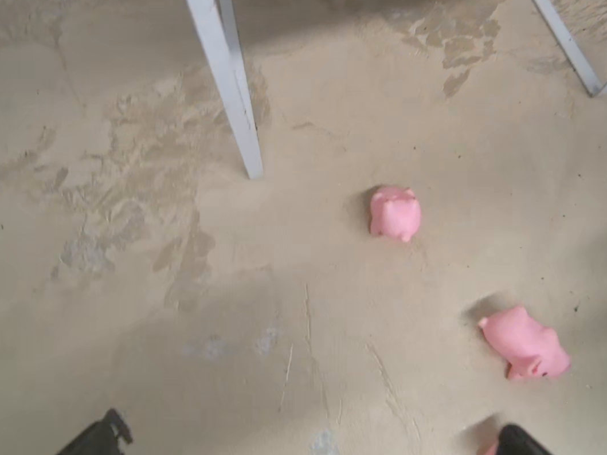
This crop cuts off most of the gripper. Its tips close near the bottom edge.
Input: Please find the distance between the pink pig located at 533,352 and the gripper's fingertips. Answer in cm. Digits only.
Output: 18.4
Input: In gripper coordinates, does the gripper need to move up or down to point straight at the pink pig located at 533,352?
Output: down
